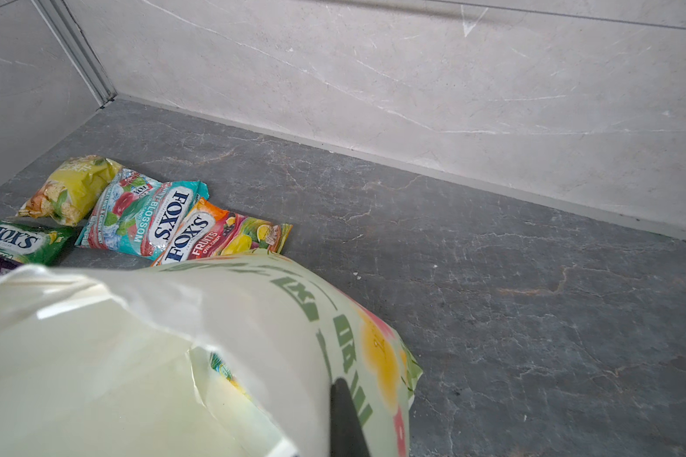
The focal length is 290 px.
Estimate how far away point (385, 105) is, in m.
0.464
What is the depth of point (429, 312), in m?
0.362
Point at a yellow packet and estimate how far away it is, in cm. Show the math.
Location: (68, 194)
Edge pixels: (51, 174), (91, 209)
Apparent size = sqrt((91 - 51)^2 + (209 - 174)^2) = 53 px
Real size: about 8.0 cm
Depth = focal length * real size / apparent size = 290 * 8.0 / 53 = 43.8 cm
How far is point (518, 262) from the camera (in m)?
0.398
